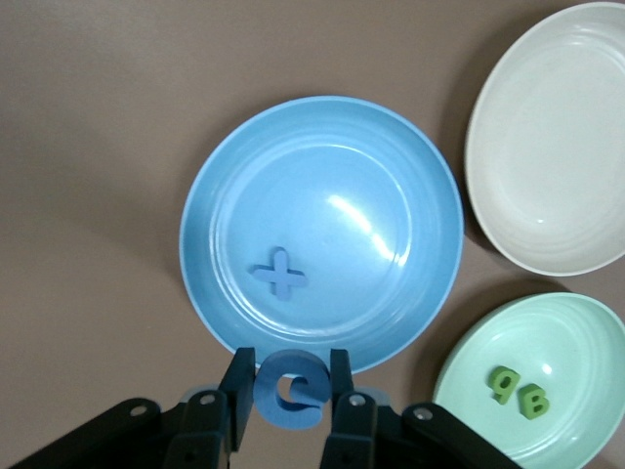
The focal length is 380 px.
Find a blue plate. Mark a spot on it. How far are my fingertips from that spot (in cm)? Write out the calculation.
Where the fingertips would meet: at (291, 381), depth: about 16.4 cm
Blue plate: at (322, 230), depth: about 27.3 cm
Forward = object depth - fingertip depth = 27.3 - 16.4 = 10.9 cm
Right of the fingertips: about 1.6 cm
Down from the fingertips: about -6.8 cm
Distance = sqrt(forward^2 + right^2 + down^2) = sqrt(10.9^2 + 1.6^2 + (-6.8)^2) = 12.9 cm
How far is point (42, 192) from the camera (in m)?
0.237
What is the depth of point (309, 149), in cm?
25.7
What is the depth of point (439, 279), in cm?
28.3
